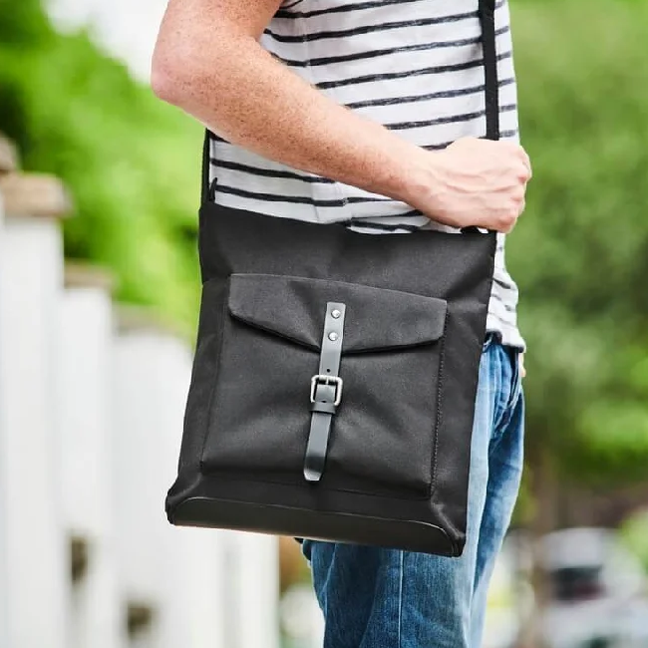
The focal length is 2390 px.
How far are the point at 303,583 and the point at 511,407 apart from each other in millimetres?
30093

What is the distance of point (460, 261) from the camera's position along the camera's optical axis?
8.97 ft

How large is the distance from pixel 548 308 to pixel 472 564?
18970mm

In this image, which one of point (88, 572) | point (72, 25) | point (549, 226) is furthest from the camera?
point (72, 25)

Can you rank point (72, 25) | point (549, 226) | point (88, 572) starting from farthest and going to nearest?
point (72, 25), point (549, 226), point (88, 572)

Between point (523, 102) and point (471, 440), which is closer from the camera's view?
point (471, 440)

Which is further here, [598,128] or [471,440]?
[598,128]

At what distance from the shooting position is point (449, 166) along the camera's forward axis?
2.76 meters

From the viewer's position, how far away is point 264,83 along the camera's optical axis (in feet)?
8.86

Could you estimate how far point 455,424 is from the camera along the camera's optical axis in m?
2.67

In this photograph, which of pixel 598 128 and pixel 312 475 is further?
pixel 598 128

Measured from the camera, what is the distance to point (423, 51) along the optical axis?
284cm

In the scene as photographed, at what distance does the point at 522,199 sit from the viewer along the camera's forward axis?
2.86 metres

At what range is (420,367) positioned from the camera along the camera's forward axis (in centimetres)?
268

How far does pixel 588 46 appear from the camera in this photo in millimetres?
21642

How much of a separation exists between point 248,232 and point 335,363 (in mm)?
229

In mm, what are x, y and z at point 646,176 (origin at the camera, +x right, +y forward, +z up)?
(2978, 22008, 1358)

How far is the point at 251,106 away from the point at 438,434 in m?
0.43

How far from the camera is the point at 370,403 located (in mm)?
2654

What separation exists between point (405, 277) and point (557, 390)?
19.1 metres

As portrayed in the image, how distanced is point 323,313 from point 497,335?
28cm

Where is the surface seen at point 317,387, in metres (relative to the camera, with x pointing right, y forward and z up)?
(-0.01, 2.65, -0.07)

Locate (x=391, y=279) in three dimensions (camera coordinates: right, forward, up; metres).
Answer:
(0.08, 2.74, 0.05)
